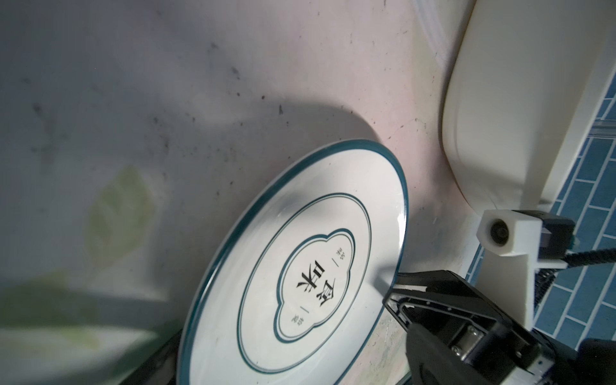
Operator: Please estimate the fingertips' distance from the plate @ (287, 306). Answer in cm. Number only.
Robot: 3.4
